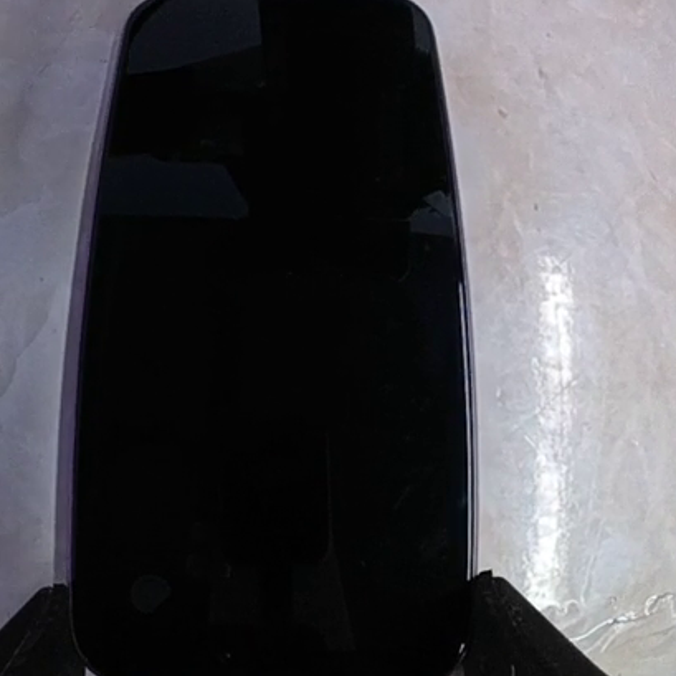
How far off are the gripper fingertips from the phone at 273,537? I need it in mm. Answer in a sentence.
The distance from the fingertips to the phone at 273,537 is 15 mm.
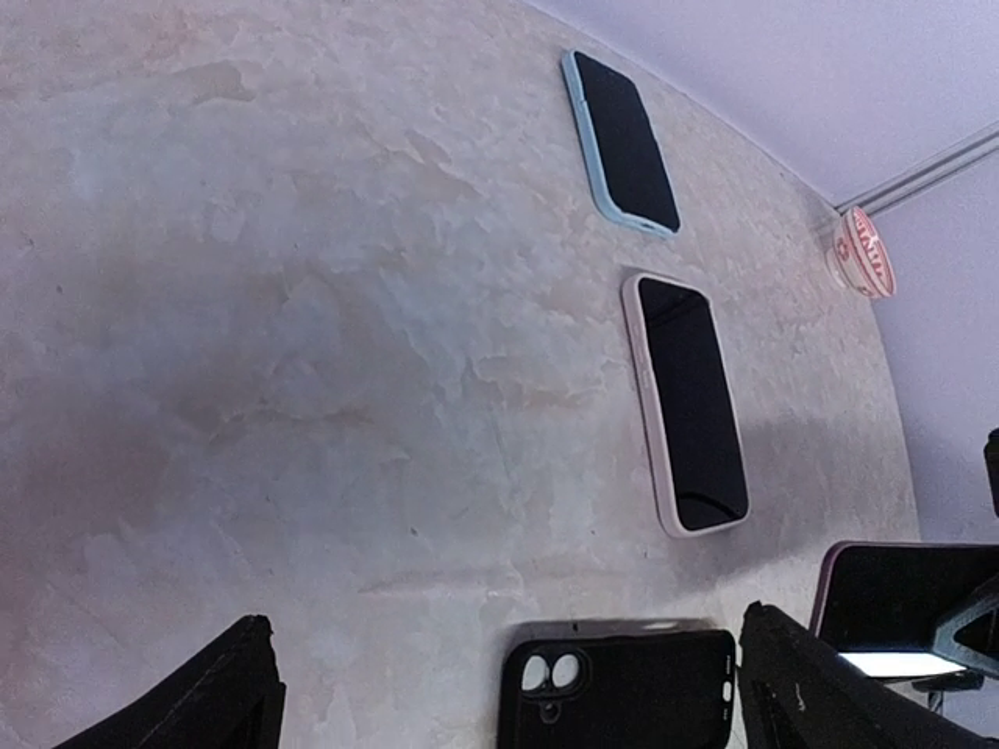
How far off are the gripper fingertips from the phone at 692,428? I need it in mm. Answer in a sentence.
The distance from the fingertips to the phone at 692,428 is 224 mm.
